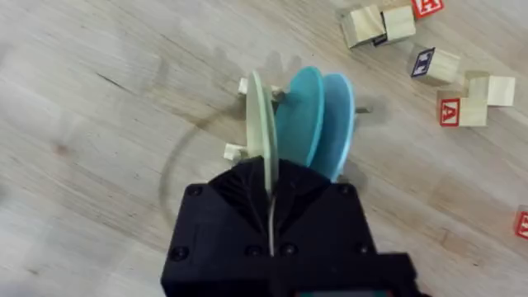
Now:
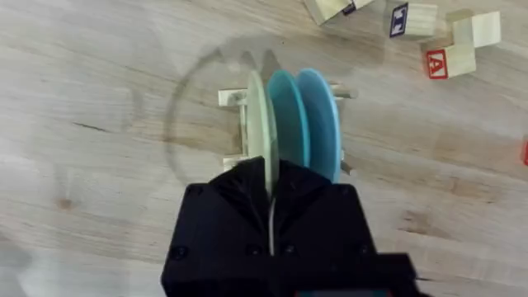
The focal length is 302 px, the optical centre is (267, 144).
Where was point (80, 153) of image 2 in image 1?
[92, 104]
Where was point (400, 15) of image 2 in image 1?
[425, 58]
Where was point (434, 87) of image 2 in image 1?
[443, 135]
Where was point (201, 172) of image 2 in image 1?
[202, 154]
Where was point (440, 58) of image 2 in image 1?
[454, 106]
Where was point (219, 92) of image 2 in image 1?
[242, 79]
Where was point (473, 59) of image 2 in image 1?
[484, 114]
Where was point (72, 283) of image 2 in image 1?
[36, 234]
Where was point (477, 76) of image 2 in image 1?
[484, 135]
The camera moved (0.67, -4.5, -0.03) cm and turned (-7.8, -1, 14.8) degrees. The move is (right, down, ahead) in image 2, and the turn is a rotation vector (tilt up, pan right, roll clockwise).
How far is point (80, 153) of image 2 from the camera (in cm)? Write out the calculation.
Match in image 1: (92, 104)
Lens distortion: small
Without the rotation = (92, 104) rotated by (7.8, 1, -14.8) degrees = (86, 109)
Disparity in y = 109 - 153 = -44 px
Pixels from centre = 109 - 144 = -35 px
Depth = (focal length * move down - pixels from centre * move ahead) / disparity = (302 * (-4.5) - (-35) * (-0.03)) / (-44) = (-1359 - 1.05) / (-44) = -1360.05 / (-44) = 30.9 cm
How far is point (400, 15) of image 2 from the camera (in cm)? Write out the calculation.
Match in image 1: (425, 58)
Lens distortion: small
Without the rotation = (425, 58) rotated by (7.8, 1, -14.8) degrees = (407, -31)
Disparity in y = -31 - 15 = -46 px
Pixels from centre = -31 - 144 = -175 px
Depth = (focal length * move down - pixels from centre * move ahead) / disparity = (302 * (-4.5) - (-175) * (-0.03)) / (-46) = (-1359 - 5.25) / (-46) = -1364.25 / (-46) = 29.7 cm
